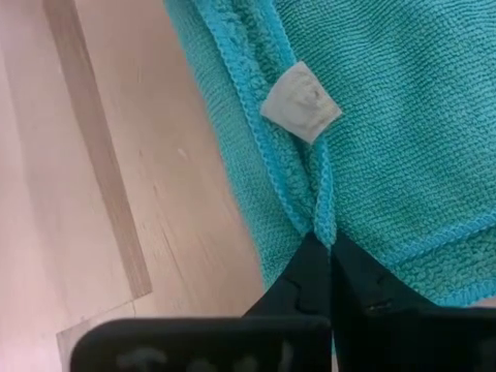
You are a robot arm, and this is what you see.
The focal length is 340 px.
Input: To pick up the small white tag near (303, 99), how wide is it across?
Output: About 0.9 inches.
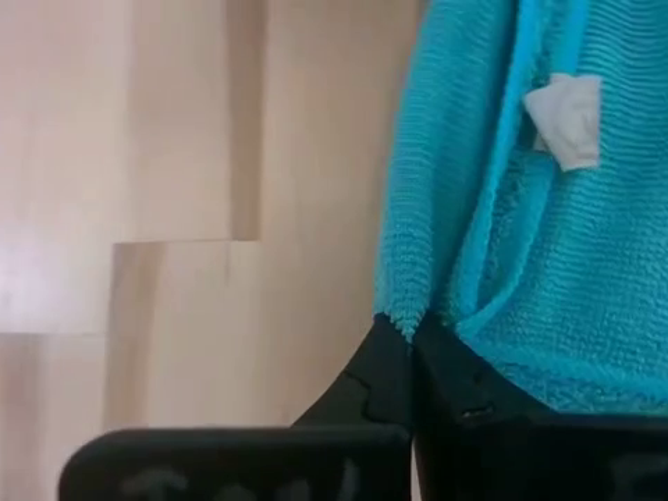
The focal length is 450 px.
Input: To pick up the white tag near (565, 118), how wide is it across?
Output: About 0.6 inches.
